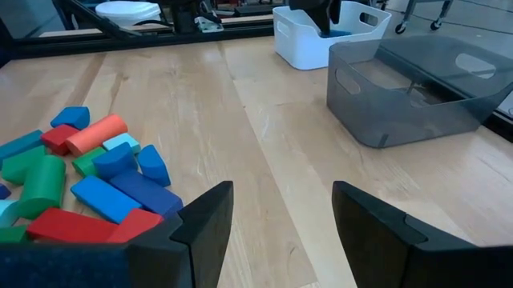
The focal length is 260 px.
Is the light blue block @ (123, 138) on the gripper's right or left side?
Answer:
left
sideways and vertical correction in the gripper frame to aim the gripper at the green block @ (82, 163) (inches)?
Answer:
7.6in to the left, 2.2in down
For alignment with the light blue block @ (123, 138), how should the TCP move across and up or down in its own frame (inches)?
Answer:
6.6in to the left, 1.7in down
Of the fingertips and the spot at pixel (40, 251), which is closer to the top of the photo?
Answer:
the fingertips
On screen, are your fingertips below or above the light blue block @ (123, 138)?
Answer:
below
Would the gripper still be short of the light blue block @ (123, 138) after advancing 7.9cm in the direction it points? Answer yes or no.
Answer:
yes
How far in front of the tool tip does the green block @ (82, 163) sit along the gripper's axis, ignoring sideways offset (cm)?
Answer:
14.9cm
